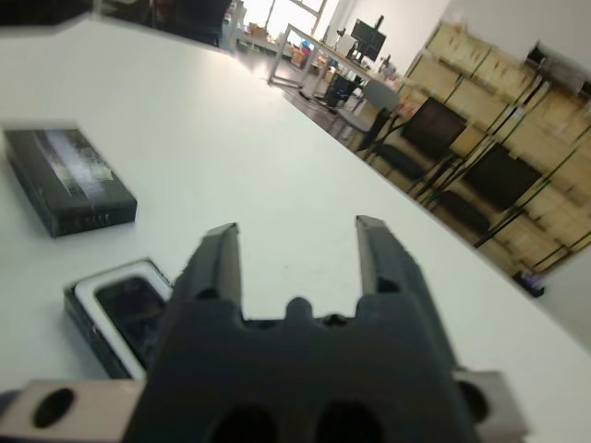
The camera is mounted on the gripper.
The camera sees pixel (398,125) at a depth of 265 cm.
The vector from pixel (267,19) to pixel (516,301) has a length of 499 cm.
Relative to the camera, pixel (449,176) sits at a depth of 251 cm.
